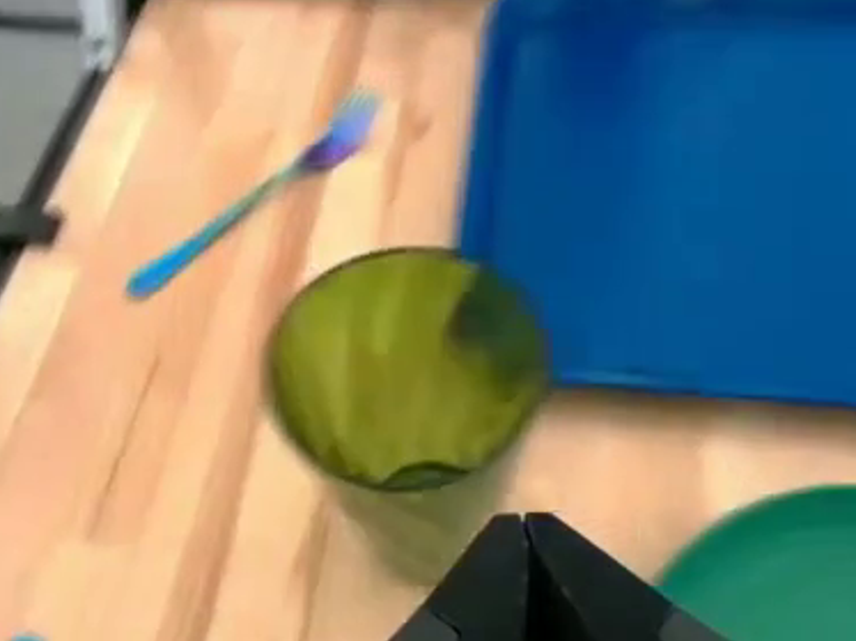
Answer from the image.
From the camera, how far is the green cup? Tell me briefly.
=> Approximately 28.2 centimeters.
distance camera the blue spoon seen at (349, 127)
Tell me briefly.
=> Roughly 48.6 centimeters.
